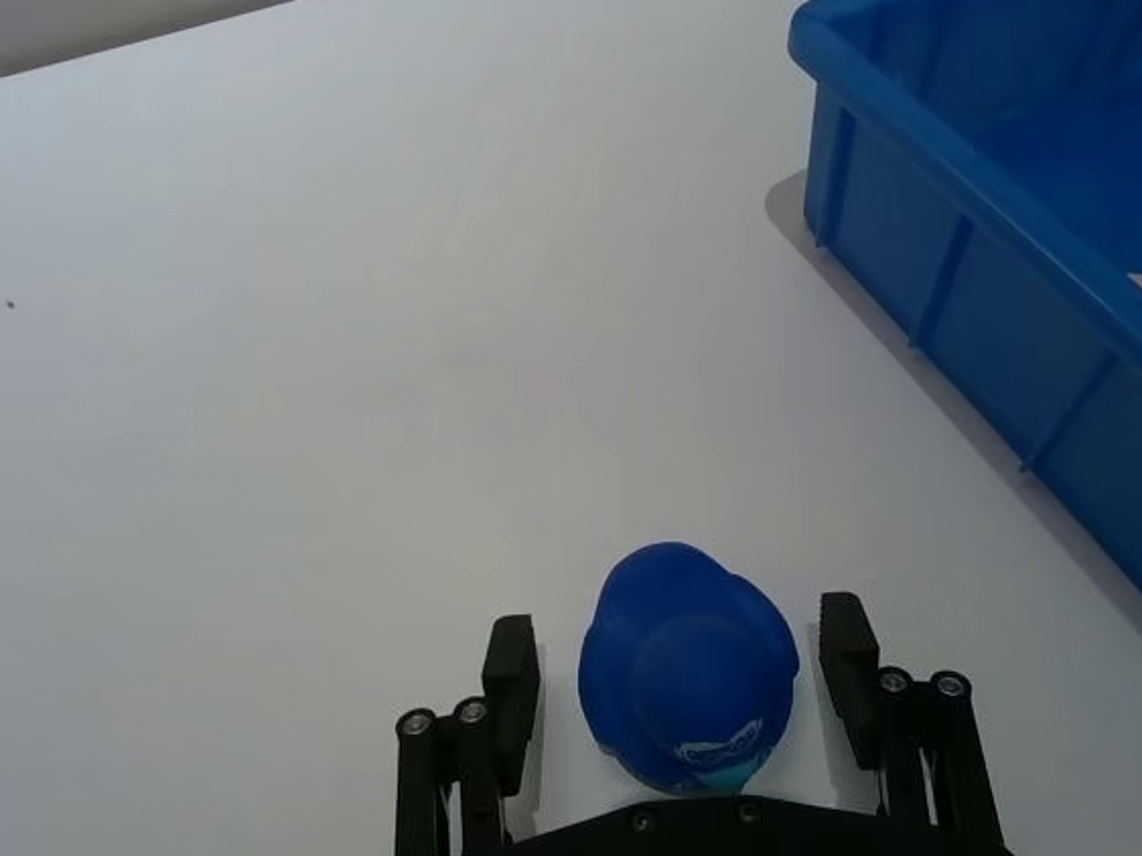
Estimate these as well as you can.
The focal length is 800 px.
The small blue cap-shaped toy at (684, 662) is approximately 2 in in width.
